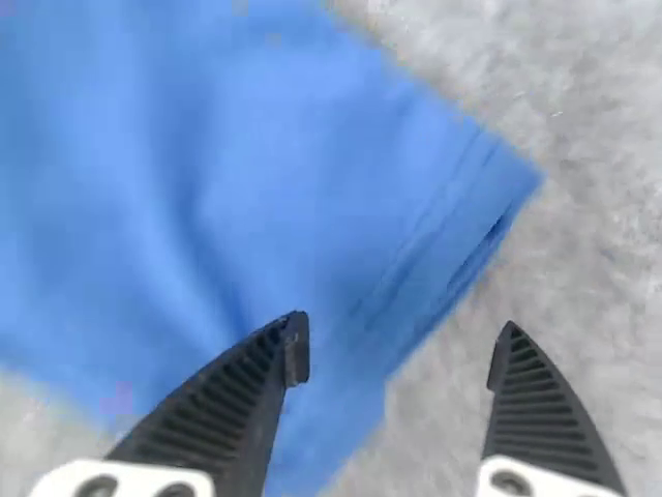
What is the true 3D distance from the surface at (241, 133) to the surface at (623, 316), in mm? roughly 168mm
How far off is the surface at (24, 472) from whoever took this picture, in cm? roughly 16.7cm
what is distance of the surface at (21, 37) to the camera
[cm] roughly 14.4cm
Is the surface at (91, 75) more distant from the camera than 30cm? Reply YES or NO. NO
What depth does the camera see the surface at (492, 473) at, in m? roughly 0.073m
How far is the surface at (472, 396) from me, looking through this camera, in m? roughly 0.189m
